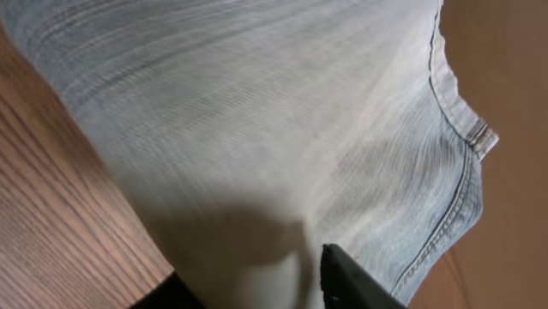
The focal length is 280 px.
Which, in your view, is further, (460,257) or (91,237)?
(460,257)

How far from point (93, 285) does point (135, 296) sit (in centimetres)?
3.6

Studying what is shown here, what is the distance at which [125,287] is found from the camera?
236 millimetres

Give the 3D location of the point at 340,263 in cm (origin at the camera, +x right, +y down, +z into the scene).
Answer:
(1.8, 3.0, 7.7)

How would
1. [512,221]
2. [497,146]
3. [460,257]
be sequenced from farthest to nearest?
[460,257], [512,221], [497,146]

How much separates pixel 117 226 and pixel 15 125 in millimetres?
101

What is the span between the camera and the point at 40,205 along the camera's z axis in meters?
0.204

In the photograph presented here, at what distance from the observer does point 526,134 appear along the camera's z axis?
31.0 centimetres

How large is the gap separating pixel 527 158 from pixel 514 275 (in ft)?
0.757

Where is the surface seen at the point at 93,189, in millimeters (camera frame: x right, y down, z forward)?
(-143, 28, 219)

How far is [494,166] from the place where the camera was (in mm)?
358

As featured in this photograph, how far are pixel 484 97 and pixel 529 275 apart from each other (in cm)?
29.5

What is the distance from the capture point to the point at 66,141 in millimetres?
208

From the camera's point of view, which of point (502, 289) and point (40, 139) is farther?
point (502, 289)

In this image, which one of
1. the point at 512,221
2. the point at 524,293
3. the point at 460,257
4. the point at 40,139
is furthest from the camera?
the point at 460,257

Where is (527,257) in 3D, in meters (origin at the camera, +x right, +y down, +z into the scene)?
(0.366, 0.149, 0.396)

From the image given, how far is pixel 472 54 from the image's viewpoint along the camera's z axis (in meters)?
0.307

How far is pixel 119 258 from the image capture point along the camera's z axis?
0.232 meters

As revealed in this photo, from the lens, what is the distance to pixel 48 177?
20.5 centimetres

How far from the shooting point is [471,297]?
0.540 metres

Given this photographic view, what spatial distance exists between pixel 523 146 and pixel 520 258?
200mm

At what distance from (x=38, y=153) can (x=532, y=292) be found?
0.648 m

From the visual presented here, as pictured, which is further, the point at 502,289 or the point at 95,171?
the point at 502,289
